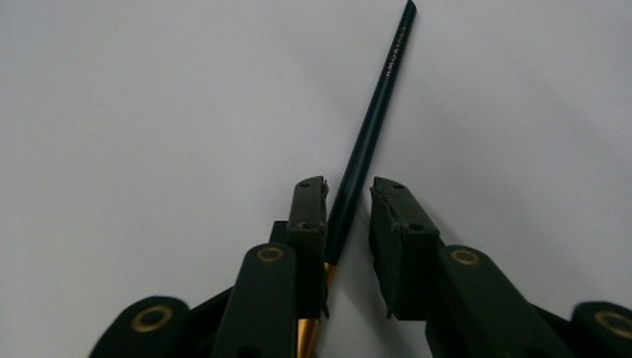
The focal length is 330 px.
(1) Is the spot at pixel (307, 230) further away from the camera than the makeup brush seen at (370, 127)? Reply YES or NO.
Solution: NO
